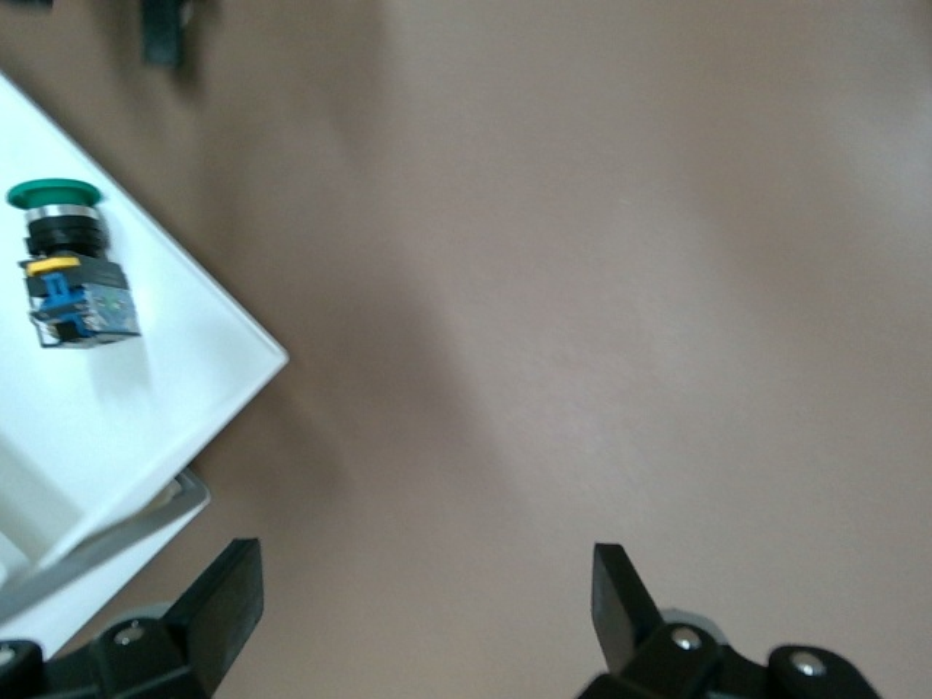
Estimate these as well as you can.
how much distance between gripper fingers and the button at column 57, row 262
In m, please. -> I estimate 0.225 m.
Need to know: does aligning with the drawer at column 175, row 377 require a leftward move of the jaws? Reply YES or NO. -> YES
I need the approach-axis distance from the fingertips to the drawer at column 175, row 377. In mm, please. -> That'd be 142 mm.
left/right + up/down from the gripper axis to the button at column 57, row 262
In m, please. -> It's 0.178 m to the left and 0.089 m up in the gripper's frame.
